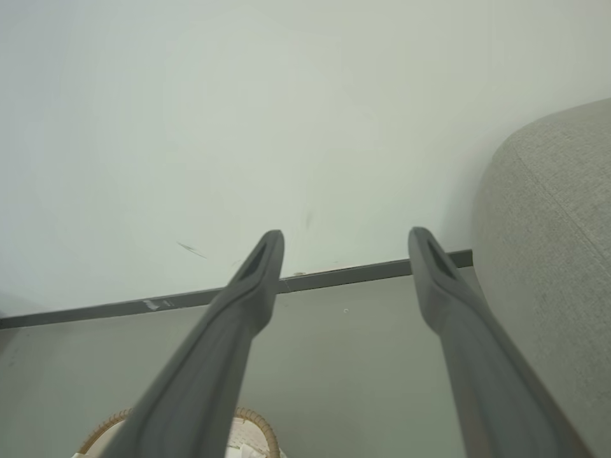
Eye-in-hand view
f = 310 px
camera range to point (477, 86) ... 368 millimetres
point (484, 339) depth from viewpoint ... 62 millimetres
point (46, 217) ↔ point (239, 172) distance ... 410 millimetres
